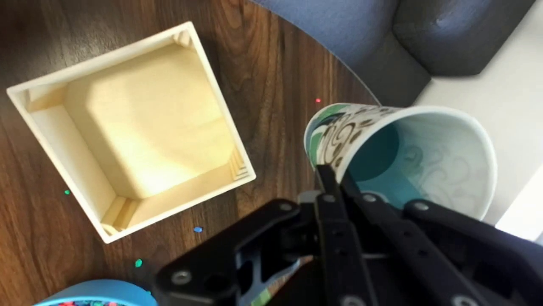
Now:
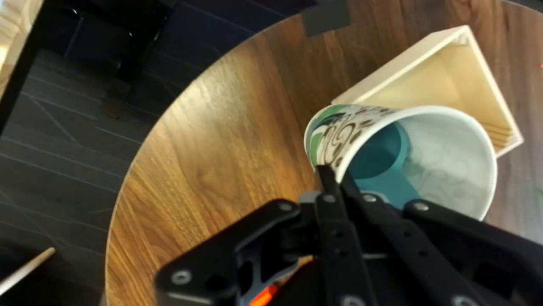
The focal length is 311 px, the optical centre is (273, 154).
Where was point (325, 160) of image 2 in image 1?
moved
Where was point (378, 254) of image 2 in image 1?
on the gripper
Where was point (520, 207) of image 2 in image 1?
hidden
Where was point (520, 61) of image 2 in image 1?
[295, 89]
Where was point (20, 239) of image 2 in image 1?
out of view
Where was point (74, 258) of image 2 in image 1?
out of view
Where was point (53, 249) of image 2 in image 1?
out of view
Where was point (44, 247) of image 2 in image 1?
out of view
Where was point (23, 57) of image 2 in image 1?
out of view
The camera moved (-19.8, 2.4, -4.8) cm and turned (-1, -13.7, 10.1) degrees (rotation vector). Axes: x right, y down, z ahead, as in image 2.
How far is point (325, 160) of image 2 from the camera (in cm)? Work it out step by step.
In image 1: it moved, so can't triangulate
Depth ≈ 17.9 cm
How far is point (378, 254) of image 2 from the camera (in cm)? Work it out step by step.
In image 1: it moves with the camera, so can't triangulate
Depth ≈ 9.9 cm
